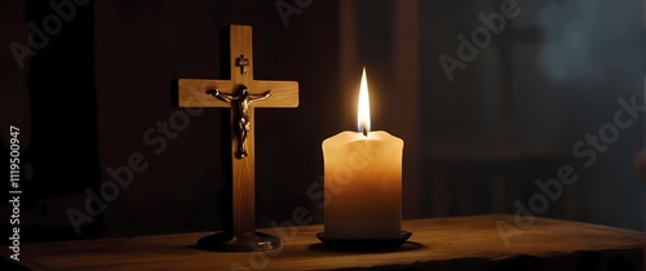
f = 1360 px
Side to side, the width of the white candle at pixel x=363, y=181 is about 0.07 m.
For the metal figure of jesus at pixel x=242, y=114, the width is 0.05 m.
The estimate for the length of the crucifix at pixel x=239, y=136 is 0.20 m.
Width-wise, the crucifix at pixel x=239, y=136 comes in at 0.11 m.
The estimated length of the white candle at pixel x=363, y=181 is 0.15 m.
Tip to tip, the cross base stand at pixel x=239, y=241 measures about 0.07 m.
